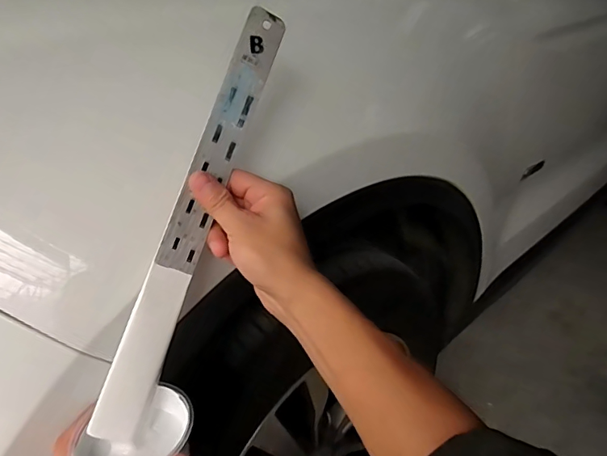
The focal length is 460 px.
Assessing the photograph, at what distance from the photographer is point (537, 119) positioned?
93.8 centimetres

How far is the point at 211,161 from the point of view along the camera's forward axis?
361 millimetres

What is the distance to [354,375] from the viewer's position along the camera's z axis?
316 mm

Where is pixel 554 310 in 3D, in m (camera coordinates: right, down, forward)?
(0.940, 0.310, 1.716)

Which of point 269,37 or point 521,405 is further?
point 521,405

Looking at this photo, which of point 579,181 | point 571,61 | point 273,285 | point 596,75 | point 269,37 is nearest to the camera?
point 273,285

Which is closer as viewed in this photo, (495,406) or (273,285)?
(273,285)

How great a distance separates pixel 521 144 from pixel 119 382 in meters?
0.860

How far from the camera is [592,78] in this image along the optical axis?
1.079 meters

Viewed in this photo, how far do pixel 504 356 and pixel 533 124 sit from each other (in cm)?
75.6

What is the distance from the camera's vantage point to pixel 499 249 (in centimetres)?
98.0

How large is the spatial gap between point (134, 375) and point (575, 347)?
5.331ft

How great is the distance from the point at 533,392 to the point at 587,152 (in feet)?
2.230

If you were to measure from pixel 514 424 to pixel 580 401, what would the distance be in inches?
8.84

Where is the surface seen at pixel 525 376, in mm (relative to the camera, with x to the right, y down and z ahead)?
(647, 431, 1336)

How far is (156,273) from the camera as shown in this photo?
35.2 centimetres

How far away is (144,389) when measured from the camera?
0.351 meters

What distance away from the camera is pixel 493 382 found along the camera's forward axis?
52.05 inches

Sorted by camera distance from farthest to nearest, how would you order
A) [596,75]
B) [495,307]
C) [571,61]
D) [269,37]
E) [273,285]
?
[495,307], [596,75], [571,61], [269,37], [273,285]

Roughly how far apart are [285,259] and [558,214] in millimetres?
1107

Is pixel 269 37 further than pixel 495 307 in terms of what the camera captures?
No

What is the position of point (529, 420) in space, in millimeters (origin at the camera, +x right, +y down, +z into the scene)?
(615, 523, 1247)

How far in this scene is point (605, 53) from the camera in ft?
3.450
